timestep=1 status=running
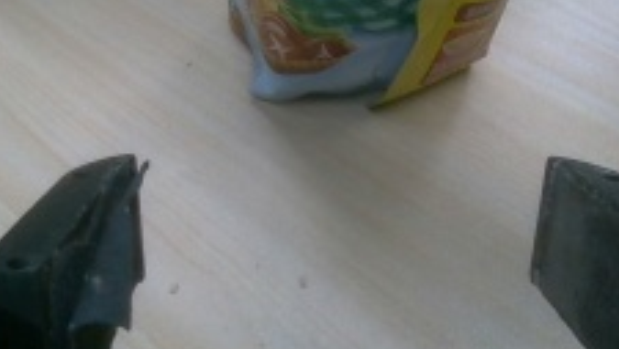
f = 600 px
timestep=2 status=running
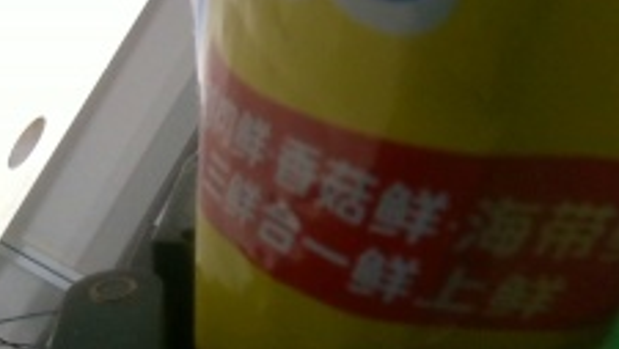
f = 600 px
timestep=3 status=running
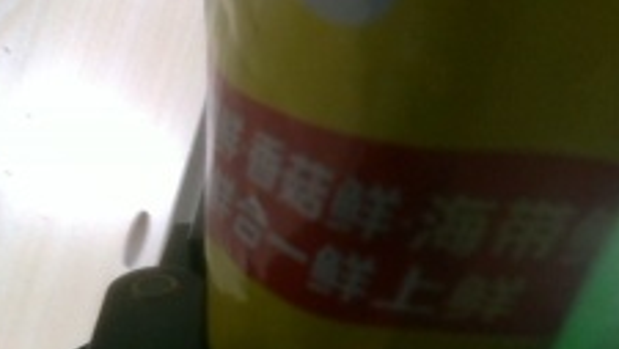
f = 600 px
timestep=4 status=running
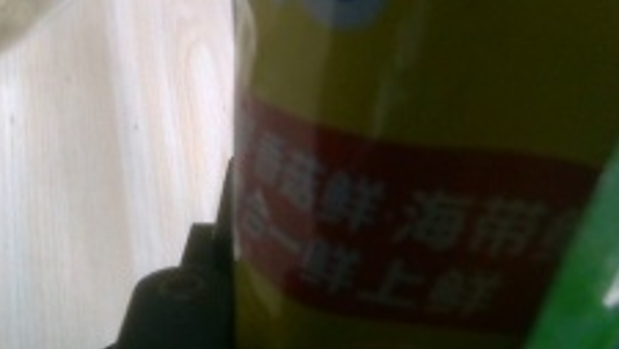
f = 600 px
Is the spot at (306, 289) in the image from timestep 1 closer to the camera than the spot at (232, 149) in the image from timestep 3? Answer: Nope
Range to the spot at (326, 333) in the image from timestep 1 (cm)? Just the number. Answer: 15.0
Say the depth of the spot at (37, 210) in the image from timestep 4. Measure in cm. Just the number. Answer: 19.3
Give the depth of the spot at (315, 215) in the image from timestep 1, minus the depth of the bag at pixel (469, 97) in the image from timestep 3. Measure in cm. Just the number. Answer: 12.2
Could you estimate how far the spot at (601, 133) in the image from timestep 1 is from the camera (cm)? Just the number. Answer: 18.9
